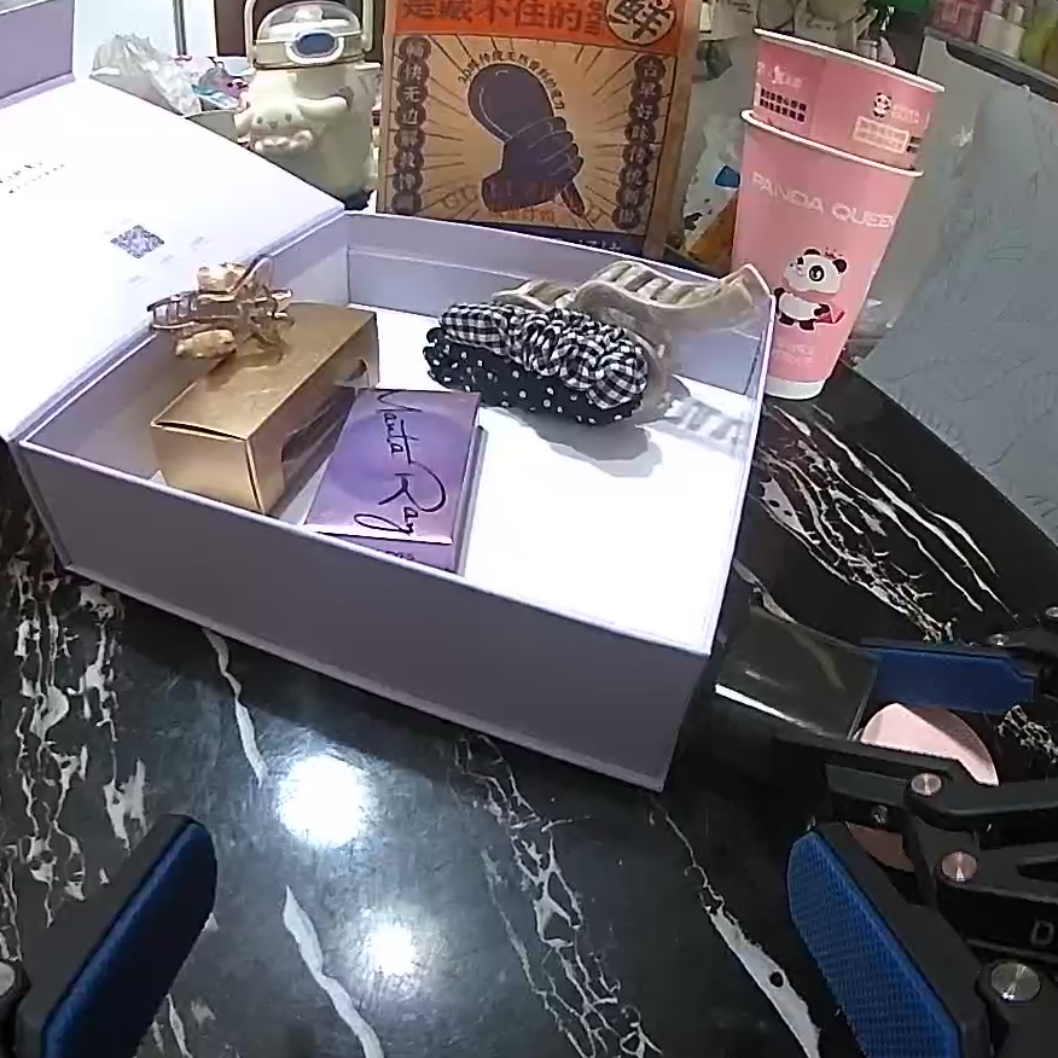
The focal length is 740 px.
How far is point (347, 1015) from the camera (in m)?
0.157
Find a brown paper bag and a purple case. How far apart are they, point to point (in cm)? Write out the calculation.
Brown paper bag: pixel (534, 50), depth ~ 27.9 cm
Purple case: pixel (397, 472), depth ~ 25.5 cm
Gap across the image ~ 22.6 cm
Depth gap = 27.9 - 25.5 = 2.4 cm
Straight-line distance = sqrt(gap across the image**2 + depth gap**2) = sqrt(22.6**2 + 2.4**2) = 22.7 cm
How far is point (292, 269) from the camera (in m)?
0.316
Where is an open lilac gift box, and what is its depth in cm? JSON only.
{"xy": [377, 629], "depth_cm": 19.5}
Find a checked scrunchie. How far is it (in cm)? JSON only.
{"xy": [547, 354], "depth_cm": 27.3}
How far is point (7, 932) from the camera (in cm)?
15.8
